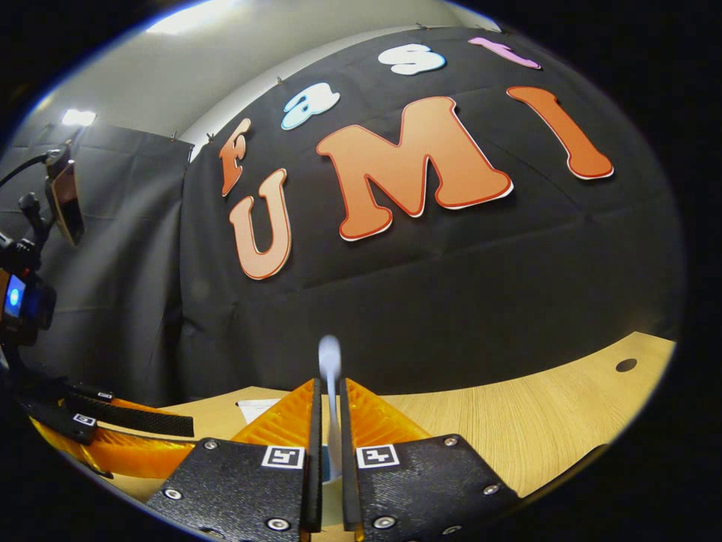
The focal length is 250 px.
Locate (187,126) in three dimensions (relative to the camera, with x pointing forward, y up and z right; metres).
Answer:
(1.284, 1.452, -1.401)

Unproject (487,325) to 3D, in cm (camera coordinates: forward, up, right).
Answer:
(37.3, -10.4, 22.6)

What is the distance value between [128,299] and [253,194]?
0.615m

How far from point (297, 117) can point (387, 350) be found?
0.760 meters

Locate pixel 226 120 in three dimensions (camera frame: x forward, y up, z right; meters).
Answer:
(0.872, 0.912, -0.654)

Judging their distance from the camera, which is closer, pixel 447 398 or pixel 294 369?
pixel 447 398

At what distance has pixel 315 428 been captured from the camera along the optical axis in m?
0.079

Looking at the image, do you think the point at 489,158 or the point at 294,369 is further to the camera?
the point at 294,369

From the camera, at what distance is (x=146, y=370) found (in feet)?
1.592

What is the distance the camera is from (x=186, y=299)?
722 mm

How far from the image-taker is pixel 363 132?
1.506ft

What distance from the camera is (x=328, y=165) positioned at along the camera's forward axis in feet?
1.672

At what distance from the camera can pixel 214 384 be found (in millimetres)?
641

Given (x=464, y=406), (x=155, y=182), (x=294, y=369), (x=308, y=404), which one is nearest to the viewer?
(x=308, y=404)

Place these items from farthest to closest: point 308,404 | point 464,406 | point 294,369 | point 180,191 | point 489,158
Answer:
1. point 180,191
2. point 294,369
3. point 489,158
4. point 464,406
5. point 308,404

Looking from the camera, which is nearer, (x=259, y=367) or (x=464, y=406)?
(x=464, y=406)

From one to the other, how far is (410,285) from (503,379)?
11.04 inches

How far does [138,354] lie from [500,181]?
1.091 meters

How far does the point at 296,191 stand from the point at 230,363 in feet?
2.121

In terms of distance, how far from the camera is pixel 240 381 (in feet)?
2.110

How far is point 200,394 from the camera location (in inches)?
24.32

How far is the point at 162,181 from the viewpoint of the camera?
736 mm

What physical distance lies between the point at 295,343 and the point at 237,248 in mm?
398
